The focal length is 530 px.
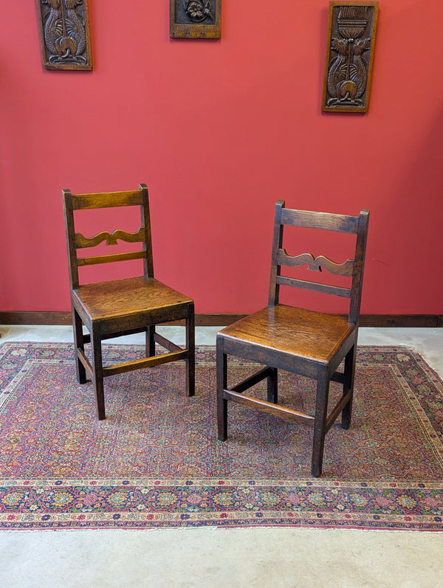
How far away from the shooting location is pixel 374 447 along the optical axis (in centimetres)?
226

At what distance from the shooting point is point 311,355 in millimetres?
1950

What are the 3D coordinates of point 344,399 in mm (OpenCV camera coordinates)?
(522, 448, 2246)

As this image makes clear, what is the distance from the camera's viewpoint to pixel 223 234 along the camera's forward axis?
3324 mm

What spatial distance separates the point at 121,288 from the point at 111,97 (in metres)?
1.21

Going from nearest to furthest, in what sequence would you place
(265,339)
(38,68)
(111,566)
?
(111,566) < (265,339) < (38,68)

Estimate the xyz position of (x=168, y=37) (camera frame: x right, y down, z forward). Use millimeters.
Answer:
(-296, -1438, 2963)

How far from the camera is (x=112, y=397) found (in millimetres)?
2625

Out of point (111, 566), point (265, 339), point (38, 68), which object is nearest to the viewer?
point (111, 566)

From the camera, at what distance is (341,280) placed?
3.37 m

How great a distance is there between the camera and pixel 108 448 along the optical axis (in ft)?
7.33

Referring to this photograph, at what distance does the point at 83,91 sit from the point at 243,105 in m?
0.92

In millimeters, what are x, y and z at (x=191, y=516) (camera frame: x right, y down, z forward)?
(-106, 789, 1873)

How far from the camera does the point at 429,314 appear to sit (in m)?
3.47

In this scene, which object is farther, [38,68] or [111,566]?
[38,68]

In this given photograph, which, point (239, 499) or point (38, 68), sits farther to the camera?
point (38, 68)

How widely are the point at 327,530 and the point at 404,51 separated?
2.56 meters

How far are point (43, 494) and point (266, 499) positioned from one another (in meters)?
0.83

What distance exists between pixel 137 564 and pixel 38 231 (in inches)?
87.3

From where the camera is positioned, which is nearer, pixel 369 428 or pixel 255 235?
pixel 369 428

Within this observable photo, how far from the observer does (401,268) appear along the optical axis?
339 cm

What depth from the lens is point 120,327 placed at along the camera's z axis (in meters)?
2.33

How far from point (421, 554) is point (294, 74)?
249 cm
